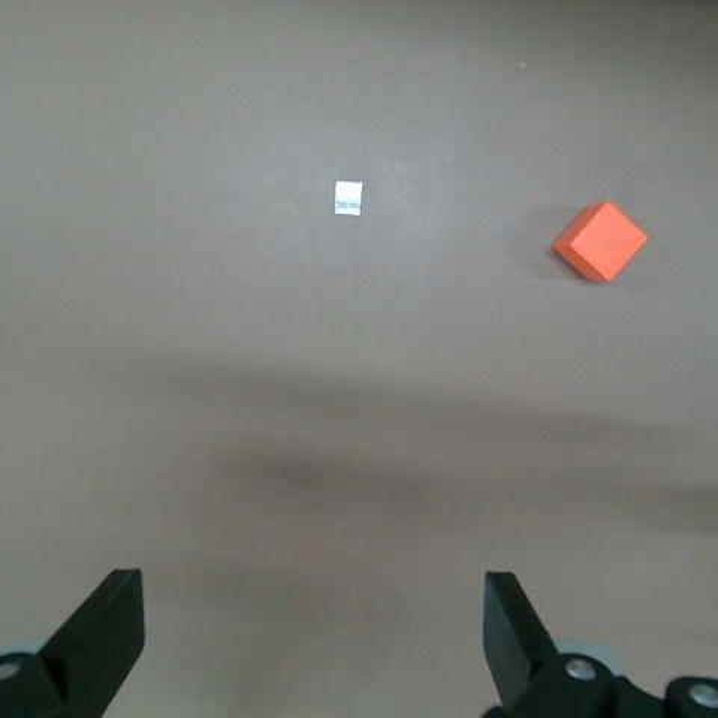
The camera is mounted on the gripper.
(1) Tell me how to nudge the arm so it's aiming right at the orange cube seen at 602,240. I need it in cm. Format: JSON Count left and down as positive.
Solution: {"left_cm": -22.4, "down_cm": -14.0}
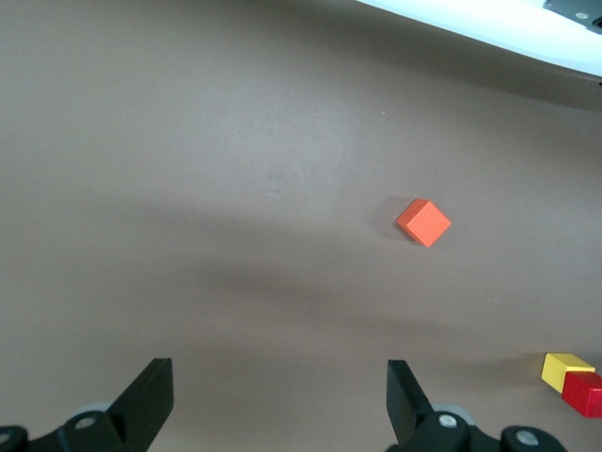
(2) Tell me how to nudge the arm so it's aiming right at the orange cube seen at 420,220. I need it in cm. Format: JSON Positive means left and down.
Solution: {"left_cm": -17.8, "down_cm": -4.4}
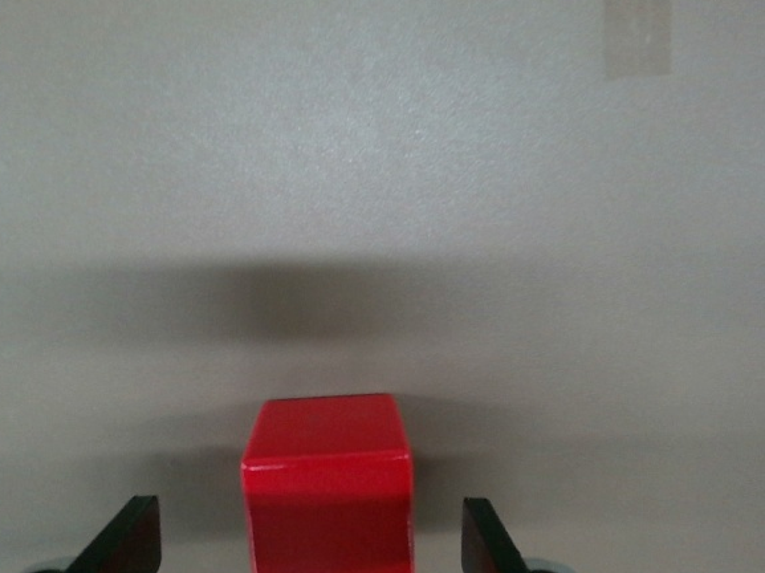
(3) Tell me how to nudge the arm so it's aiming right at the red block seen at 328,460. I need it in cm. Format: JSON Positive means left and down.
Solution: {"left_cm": -0.6, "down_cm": -2.2}
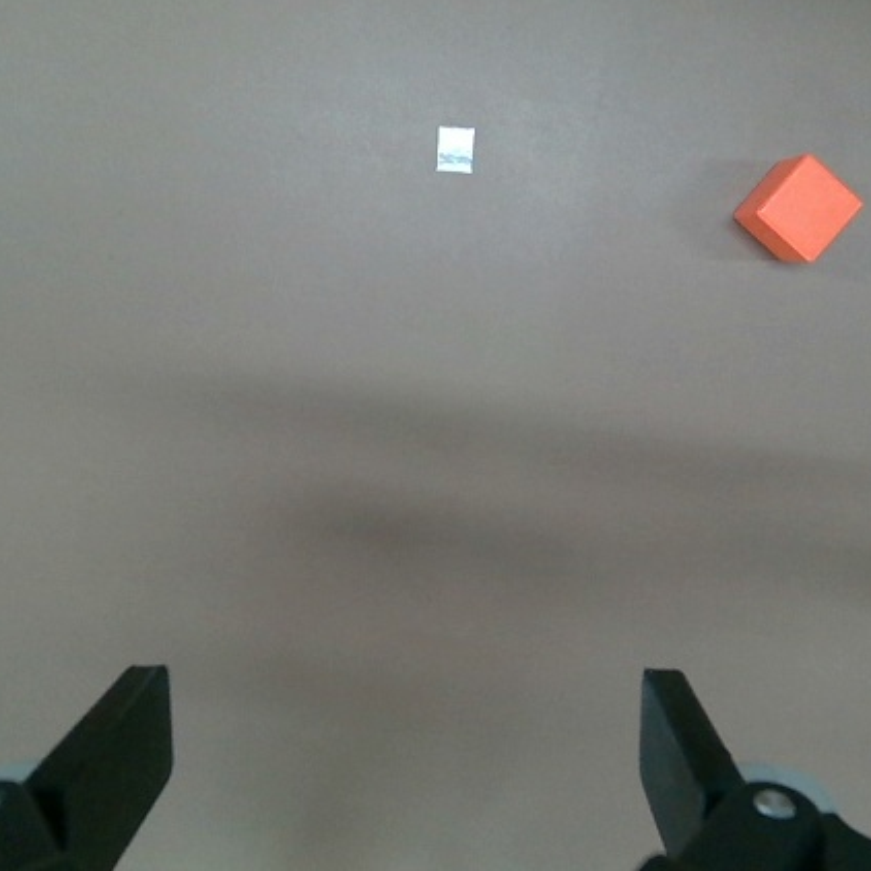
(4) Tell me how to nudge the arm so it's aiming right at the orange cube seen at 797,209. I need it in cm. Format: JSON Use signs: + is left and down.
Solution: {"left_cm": -22.4, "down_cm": -14.2}
